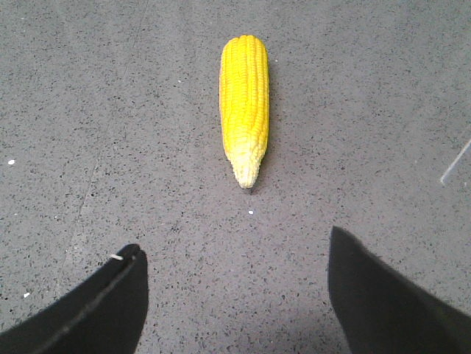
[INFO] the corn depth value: 33.7 cm.
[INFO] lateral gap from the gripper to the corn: Right by 0.6 cm.
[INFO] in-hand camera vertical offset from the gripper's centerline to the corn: Up by 0.9 cm.
